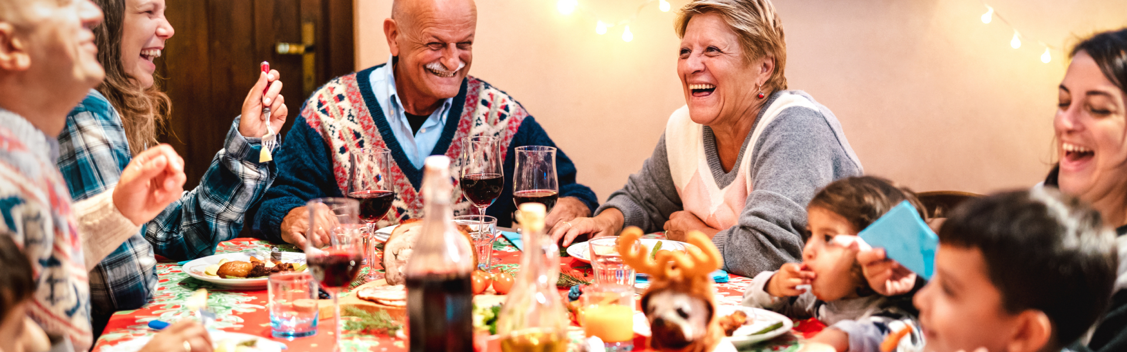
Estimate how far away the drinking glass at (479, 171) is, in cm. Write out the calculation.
Endpoints: (481, 135), (481, 215)
Physical size ≈ 16.6 cm
Apparent size = 215 − 135 = 80 px
Focal length ≈ 780 px
Distance = focal length × physical size ÷ apparent size = 780 × 16.6 ÷ 80 = 161.9 cm
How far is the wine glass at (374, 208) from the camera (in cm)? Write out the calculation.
Endpoints: (370, 148), (370, 266)
Physical size ≈ 23.2 cm
Apparent size = 266 − 148 = 118 px
Distance = focal length × physical size ÷ apparent size = 780 × 23.2 ÷ 118 = 153.4 cm
